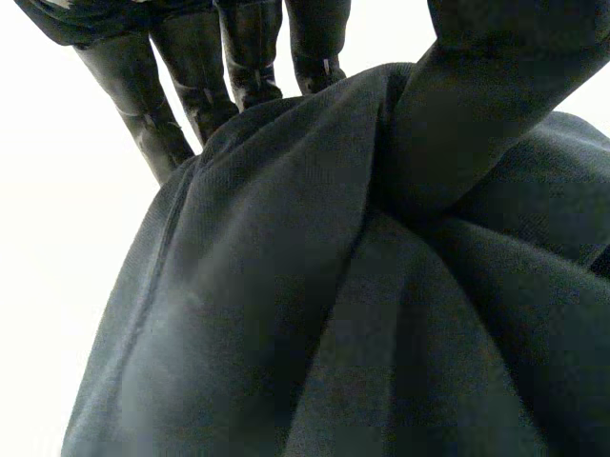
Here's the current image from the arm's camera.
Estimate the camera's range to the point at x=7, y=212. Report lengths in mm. approximately 565 mm
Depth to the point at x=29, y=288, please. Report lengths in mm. approximately 543 mm
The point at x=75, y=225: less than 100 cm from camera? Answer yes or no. yes
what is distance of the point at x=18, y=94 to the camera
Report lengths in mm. approximately 593 mm
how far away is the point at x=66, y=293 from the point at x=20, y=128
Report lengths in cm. approximately 27.6 cm
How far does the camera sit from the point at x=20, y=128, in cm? approximately 58.5 cm
